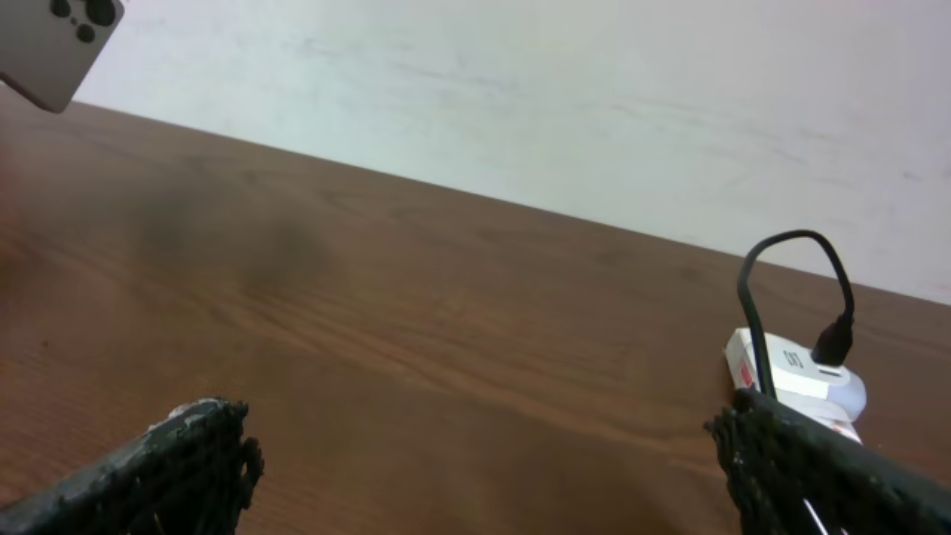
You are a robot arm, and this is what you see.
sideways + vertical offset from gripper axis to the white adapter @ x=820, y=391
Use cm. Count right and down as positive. [+22.4, +13.0]
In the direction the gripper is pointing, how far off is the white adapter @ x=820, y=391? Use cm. 17.6
